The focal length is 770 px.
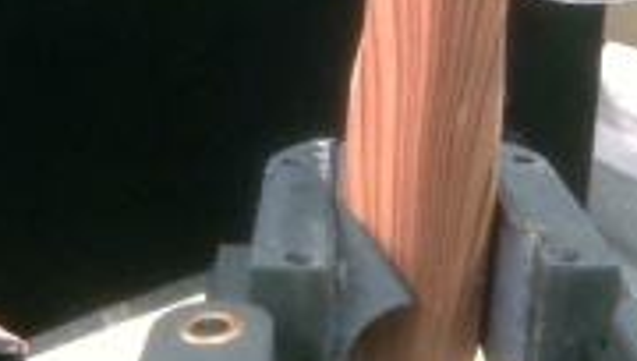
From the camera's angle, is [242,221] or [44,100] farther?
[242,221]

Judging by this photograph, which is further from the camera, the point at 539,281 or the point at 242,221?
the point at 242,221

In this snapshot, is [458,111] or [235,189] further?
[235,189]

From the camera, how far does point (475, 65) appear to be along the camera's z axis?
3.25 inches

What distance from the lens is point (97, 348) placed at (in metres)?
0.667

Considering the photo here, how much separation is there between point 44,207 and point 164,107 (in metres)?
0.261

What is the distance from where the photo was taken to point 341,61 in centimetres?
148.5

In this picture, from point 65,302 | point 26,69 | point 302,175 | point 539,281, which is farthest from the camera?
point 65,302

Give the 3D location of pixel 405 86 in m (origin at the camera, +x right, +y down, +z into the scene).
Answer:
(0.010, -0.010, 0.084)

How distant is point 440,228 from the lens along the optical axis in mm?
88

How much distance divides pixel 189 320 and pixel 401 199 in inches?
1.10

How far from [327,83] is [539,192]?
55.49 inches

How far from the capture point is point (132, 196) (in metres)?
1.373

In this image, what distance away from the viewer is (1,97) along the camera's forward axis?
120.3 centimetres

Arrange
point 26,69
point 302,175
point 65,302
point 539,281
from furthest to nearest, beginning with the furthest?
point 65,302 > point 26,69 > point 302,175 > point 539,281

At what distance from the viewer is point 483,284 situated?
9.3 centimetres

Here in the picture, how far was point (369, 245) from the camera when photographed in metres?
0.091

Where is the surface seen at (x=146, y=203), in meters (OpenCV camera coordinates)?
(-0.307, 0.040, 1.392)

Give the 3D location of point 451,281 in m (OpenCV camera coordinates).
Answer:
(0.016, 0.012, 0.090)

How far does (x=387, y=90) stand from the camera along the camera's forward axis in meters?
0.086

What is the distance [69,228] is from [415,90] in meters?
1.330

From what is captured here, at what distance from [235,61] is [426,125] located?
51.92 inches
